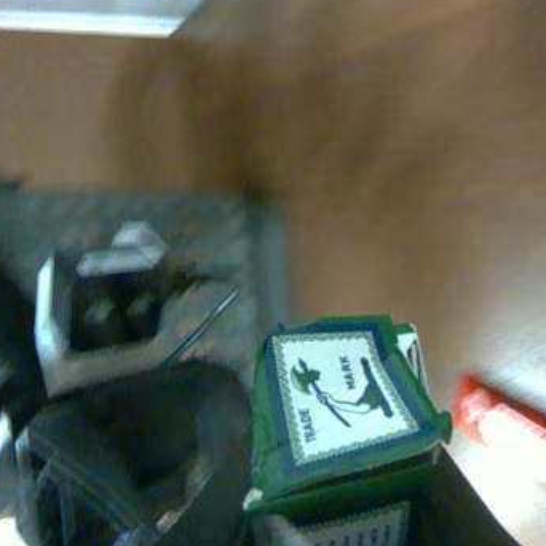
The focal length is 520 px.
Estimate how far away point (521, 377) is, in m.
0.283
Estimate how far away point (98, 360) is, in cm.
22.8
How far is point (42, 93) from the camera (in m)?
0.800
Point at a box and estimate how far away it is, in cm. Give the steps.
Location: (350, 428)
Edges: (253, 426), (448, 440)
Size in pixels = sqrt((448 - 253)^2 + (440 - 426)^2) = 196 px
Real size ≈ 2.7 cm
Distance = focal length * real size / size in pixels = 520 * 2.7 / 196 = 7.2 cm
